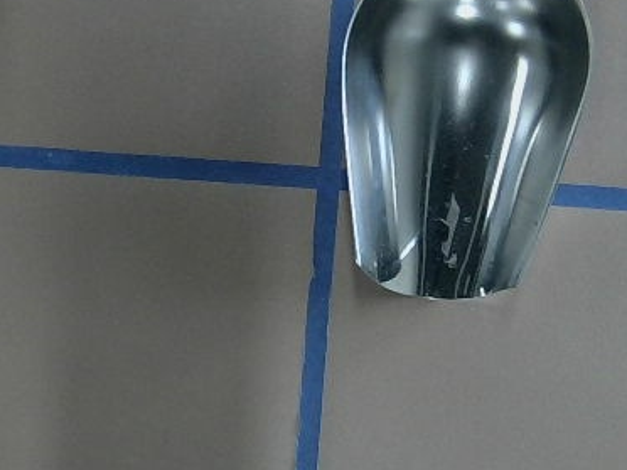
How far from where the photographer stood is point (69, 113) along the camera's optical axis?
1.156 ft

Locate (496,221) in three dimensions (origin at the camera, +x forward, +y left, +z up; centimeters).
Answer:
(31.8, -7.5, 0.6)

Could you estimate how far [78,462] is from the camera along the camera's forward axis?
352 millimetres

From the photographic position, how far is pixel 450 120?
0.31 meters

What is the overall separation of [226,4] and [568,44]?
149mm

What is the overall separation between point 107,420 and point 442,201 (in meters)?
0.18

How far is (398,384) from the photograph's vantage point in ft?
1.13

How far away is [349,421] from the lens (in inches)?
13.62

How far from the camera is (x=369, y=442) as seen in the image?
34.5 centimetres

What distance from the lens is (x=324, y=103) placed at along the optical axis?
1.139 feet

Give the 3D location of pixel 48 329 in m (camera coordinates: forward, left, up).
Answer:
(0.353, 0.119, -0.042)

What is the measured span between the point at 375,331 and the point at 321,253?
42 mm

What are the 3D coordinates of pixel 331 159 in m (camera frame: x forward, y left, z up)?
(0.347, -0.008, 0.034)

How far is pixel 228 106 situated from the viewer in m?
0.35

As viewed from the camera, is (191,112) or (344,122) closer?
(344,122)

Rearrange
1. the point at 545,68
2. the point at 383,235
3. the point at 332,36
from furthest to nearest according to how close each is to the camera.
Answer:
the point at 332,36 → the point at 383,235 → the point at 545,68

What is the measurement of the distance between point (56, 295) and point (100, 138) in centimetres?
7.3

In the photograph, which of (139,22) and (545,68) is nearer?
(545,68)

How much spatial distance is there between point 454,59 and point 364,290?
10.7 centimetres

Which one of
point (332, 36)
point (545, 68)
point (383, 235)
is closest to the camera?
point (545, 68)

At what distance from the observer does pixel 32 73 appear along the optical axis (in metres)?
0.35

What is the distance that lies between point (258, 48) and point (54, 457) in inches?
8.06

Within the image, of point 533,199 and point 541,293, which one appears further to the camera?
point 541,293
